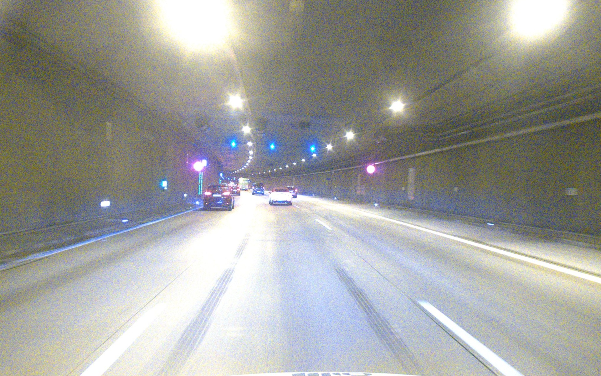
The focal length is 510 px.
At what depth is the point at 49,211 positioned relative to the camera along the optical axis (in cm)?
1503

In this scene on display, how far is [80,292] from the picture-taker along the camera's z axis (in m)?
7.05

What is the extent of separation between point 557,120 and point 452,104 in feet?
14.4

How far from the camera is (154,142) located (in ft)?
90.5

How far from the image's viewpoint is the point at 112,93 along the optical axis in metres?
19.4

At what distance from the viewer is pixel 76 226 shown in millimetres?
16430

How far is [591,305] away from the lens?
266 inches

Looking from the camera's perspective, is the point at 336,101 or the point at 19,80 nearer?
the point at 19,80

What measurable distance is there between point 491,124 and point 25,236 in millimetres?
17729

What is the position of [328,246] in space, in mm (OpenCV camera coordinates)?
(610, 1525, 13237)

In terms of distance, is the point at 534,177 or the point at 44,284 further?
the point at 534,177

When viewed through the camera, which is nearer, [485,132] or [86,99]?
[86,99]

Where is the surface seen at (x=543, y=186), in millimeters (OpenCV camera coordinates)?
(8454, 64, 17940)

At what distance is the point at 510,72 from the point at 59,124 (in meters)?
13.6

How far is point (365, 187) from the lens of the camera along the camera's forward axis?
49.5 meters

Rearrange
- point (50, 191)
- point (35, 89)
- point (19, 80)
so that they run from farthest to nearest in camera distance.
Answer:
1. point (50, 191)
2. point (35, 89)
3. point (19, 80)

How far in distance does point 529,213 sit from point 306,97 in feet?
31.7

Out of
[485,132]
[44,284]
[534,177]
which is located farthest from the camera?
[485,132]

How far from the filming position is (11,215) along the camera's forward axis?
12.8 m

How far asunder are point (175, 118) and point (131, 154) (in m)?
10.7

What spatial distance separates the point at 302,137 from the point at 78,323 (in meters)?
36.3

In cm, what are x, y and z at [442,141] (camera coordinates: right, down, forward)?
(749, -227, 2767)

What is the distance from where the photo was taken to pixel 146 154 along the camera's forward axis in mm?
26018
